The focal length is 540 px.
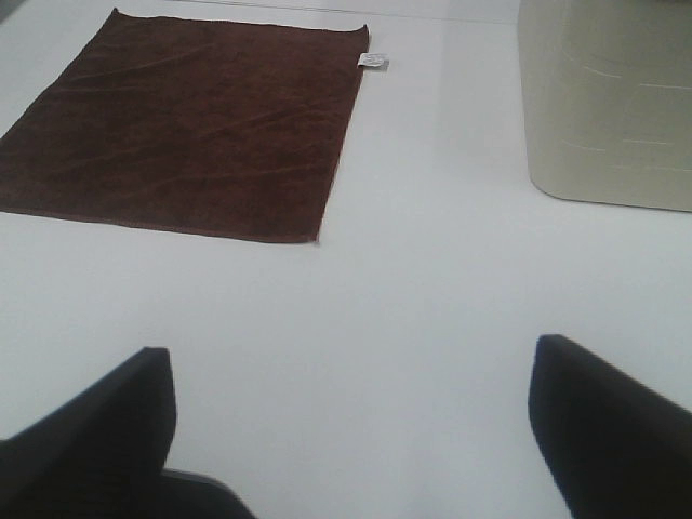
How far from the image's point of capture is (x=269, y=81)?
1.903ft

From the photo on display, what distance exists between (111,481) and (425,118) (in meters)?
0.494

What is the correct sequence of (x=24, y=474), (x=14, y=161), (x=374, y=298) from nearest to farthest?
(x=24, y=474)
(x=374, y=298)
(x=14, y=161)

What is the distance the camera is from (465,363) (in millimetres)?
372

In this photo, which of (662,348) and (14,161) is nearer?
(662,348)

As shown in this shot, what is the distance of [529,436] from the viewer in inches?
13.38

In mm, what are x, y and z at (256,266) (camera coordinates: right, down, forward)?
(-71, 20, 428)

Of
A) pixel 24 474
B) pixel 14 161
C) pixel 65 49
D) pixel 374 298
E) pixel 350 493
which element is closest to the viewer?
pixel 24 474

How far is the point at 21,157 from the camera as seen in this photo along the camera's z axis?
50.5cm

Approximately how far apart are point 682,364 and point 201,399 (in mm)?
324

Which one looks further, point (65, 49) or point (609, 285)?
point (65, 49)

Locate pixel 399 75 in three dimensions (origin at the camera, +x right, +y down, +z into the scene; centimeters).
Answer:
(5.8, -18.0, 58.9)

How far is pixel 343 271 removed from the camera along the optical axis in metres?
0.424

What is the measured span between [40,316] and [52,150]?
18.7 cm

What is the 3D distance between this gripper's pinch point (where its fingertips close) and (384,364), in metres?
0.259

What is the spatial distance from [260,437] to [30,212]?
0.287 metres

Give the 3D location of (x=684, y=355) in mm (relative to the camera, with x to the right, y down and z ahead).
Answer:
(233, 79, 376)

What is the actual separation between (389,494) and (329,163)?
0.288 metres

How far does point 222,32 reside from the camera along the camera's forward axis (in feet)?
2.099

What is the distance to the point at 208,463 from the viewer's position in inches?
13.02

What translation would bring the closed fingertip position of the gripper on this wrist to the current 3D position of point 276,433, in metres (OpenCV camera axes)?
(-0.044, 0.090, 0.222)

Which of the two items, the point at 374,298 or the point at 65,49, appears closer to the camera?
the point at 374,298

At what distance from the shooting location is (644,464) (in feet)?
0.261

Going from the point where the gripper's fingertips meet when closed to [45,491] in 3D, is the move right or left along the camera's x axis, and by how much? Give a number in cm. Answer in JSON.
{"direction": "left", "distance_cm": 4.0}

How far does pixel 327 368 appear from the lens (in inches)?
14.59

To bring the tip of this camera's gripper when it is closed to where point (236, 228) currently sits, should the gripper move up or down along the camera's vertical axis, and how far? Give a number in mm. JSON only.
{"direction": "up", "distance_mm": 42}

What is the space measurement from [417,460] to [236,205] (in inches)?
9.99
